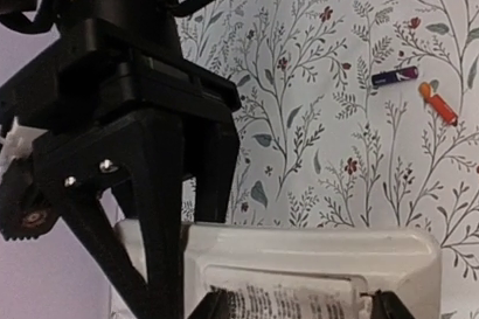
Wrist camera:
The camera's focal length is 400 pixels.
From the fingertips, the distance to the remote control seen at (x=320, y=256) comes to 25 millimetres.
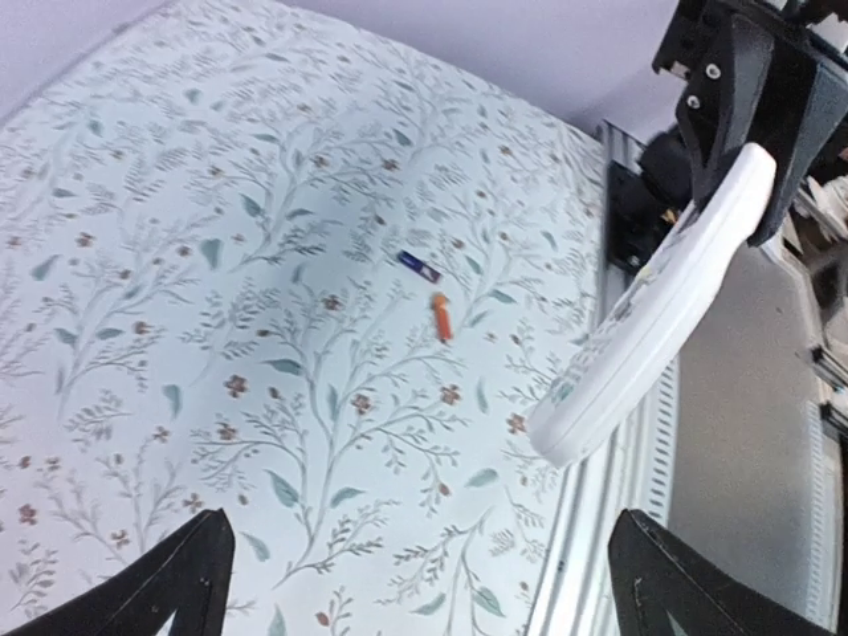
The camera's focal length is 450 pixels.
From the fingertips, the distance to the remote control seen at (x=663, y=312) comes to 92 millimetres.
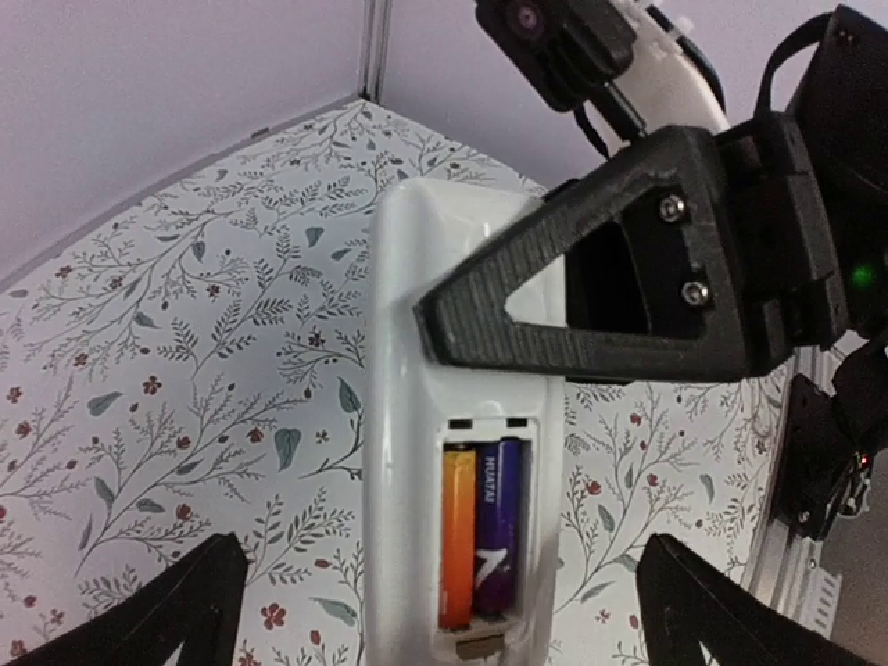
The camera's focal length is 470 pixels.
From the fingertips, the distance to the orange-red battery seen at (x=458, y=533) comes to 10 millimetres.
